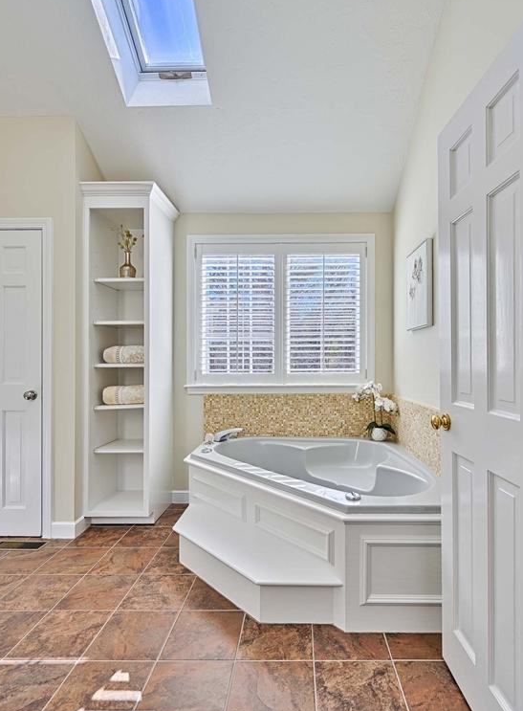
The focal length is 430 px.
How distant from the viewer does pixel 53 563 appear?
8.35ft

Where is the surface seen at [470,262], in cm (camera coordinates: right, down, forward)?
(70, -31, 144)

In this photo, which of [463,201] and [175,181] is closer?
[463,201]

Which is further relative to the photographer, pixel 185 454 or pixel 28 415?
pixel 185 454

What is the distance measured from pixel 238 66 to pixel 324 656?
3036 mm

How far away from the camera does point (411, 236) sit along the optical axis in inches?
114

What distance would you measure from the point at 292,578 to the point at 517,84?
194 cm

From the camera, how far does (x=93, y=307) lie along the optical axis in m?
3.11

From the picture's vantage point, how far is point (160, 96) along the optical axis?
2.80 metres

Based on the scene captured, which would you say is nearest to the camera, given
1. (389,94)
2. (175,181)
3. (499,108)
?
(499,108)

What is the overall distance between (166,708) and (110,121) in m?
3.18

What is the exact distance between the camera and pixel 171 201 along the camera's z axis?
136 inches

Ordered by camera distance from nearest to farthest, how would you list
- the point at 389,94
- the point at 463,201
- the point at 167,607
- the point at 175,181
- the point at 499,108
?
the point at 499,108 → the point at 463,201 → the point at 167,607 → the point at 389,94 → the point at 175,181

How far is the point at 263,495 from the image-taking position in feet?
7.23

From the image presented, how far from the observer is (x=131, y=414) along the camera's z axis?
3.52m

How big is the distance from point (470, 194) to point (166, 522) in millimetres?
2817

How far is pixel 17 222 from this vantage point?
115 inches

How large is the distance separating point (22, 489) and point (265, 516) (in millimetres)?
1794

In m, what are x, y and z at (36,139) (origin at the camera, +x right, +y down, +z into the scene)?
(-1.51, -1.45, 2.90)

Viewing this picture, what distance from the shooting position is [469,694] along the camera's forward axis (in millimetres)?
1440

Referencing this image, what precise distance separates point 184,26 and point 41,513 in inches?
128

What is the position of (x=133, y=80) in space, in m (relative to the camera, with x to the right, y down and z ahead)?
(-0.83, -1.79, 2.81)
